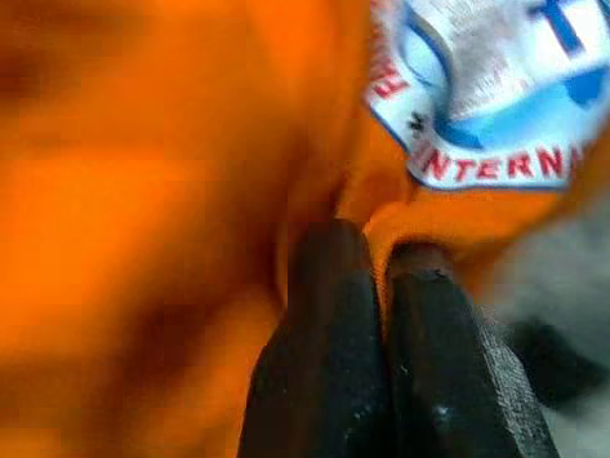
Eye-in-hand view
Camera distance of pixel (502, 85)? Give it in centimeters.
Somewhere near 9.6 centimeters.
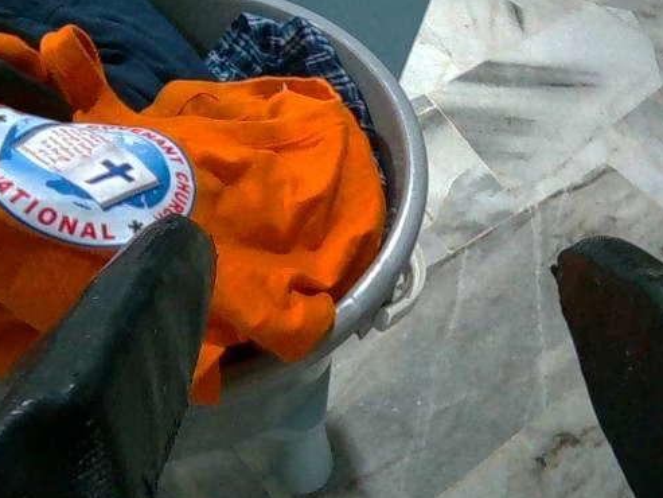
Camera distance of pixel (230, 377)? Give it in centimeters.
Somewhere near 24.4 centimeters.
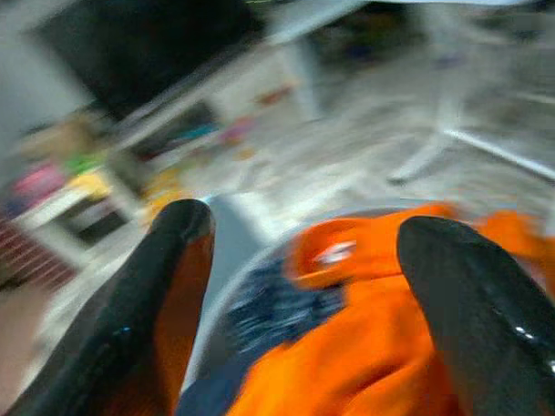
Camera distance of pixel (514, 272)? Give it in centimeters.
Somewhere near 6.7 centimeters.
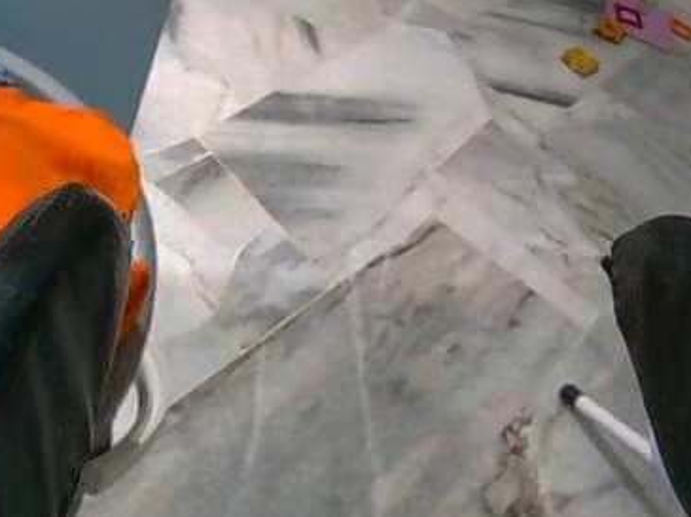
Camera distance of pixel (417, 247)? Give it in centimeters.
Somewhere near 118.7 centimeters.
